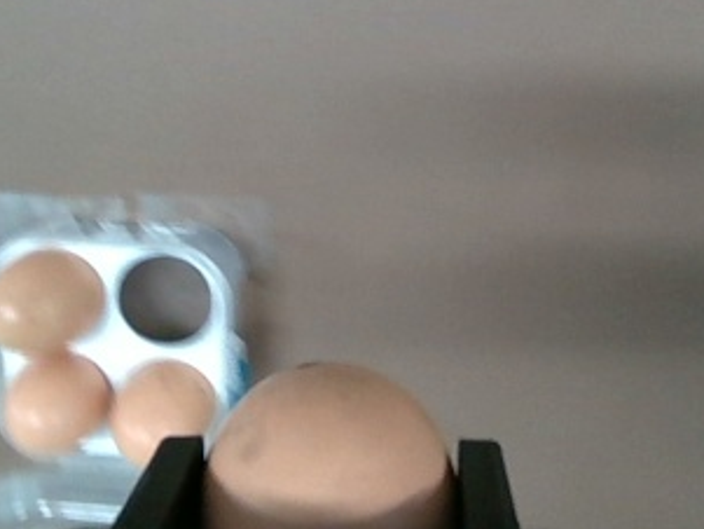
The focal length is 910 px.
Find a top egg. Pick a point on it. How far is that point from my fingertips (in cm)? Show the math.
Where the fingertips would meet: pixel (334, 490), depth ≈ 16.4 cm
Top egg: pixel (43, 303), depth ≈ 34.5 cm
Forward = object depth − fingertip depth = 34.5 − 16.4 = 18.1 cm
Right of the fingertips ≈ -12.3 cm
Down from the fingertips ≈ -0.5 cm
Straight-line distance = √(forward² + right² + down²) = √(18.1² + (-12.3)² + (-0.5)²) = 21.9 cm
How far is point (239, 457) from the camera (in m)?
0.14
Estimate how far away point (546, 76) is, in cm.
35.9
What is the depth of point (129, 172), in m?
0.38
